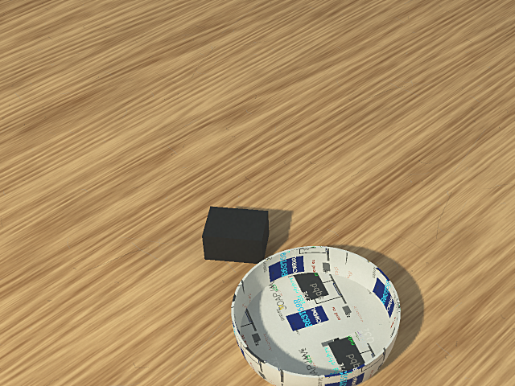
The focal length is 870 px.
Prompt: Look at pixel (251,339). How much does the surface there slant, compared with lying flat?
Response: Approximately 0 degrees.

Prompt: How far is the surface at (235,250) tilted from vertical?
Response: Approximately 0 degrees.

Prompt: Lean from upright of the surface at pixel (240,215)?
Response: Approximately 90 degrees.

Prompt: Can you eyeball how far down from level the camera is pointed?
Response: Approximately 43 degrees.

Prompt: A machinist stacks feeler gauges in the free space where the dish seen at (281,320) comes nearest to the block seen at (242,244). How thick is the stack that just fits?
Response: Approximately 16 millimeters.

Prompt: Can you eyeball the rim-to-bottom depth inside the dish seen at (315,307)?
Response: Approximately 22 millimeters.

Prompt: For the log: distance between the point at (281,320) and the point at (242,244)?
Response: Approximately 64 millimeters.

